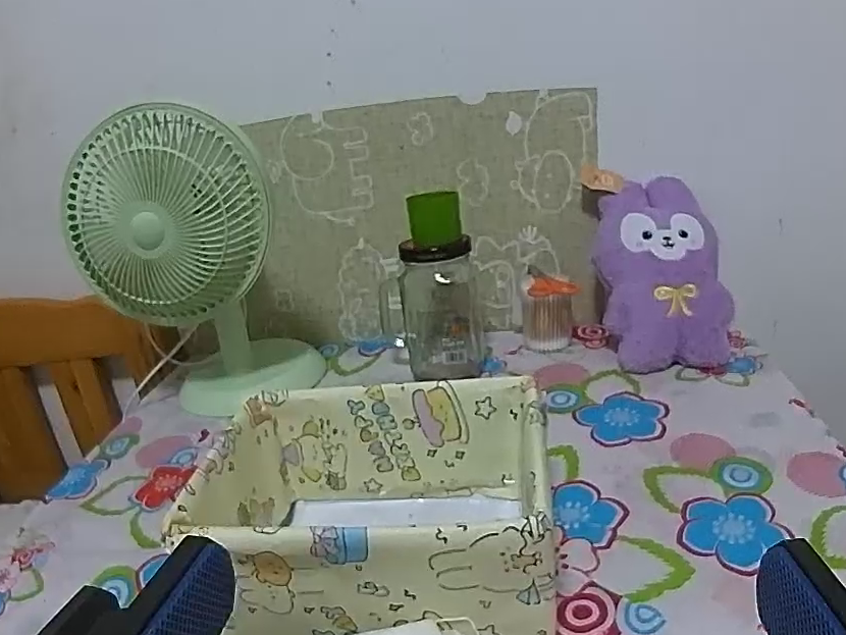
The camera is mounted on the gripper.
Drawing a vertical divider line midway between the green desk fan and the purple plush rabbit, which side of it is the purple plush rabbit on, right or left?
Right
Making a two-panel strip of the green desk fan and the purple plush rabbit arranged as they are in the photo, which panel goes on the right, the purple plush rabbit or the green desk fan?
The purple plush rabbit
